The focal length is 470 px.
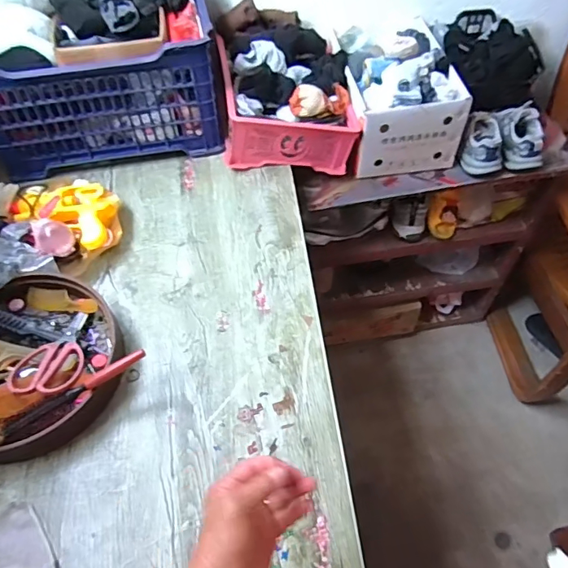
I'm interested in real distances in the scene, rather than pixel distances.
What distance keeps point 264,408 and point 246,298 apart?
8.04 inches

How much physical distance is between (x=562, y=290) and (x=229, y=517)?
123.0 centimetres

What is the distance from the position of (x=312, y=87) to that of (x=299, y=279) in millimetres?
385

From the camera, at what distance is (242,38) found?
100.3cm

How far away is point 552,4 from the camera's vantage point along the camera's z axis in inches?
45.35

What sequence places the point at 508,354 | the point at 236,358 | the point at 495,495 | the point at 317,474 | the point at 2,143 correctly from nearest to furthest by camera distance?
the point at 317,474 < the point at 236,358 < the point at 2,143 < the point at 495,495 < the point at 508,354

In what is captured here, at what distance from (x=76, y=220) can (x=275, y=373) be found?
0.471m

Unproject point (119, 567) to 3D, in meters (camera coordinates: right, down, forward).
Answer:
(-0.204, 0.351, 0.548)

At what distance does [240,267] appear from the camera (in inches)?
33.26

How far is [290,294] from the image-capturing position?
31.84 inches

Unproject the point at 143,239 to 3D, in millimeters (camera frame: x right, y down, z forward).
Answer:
(-257, -77, 883)

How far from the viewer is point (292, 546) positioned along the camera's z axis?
557mm

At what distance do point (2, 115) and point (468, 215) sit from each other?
103.2cm

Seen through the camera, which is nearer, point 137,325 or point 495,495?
point 137,325

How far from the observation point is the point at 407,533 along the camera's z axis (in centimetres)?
121.2

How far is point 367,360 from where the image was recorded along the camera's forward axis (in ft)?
5.008

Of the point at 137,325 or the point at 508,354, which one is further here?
the point at 508,354

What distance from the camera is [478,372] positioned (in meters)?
1.480

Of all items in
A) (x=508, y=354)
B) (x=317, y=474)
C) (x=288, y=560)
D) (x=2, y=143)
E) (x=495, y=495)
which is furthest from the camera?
(x=508, y=354)

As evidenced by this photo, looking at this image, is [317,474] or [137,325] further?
[137,325]

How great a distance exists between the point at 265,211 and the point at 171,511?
0.561 m

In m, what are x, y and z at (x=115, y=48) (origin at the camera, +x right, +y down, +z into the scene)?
(-0.289, -0.400, 0.867)

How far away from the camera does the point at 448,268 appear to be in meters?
1.433
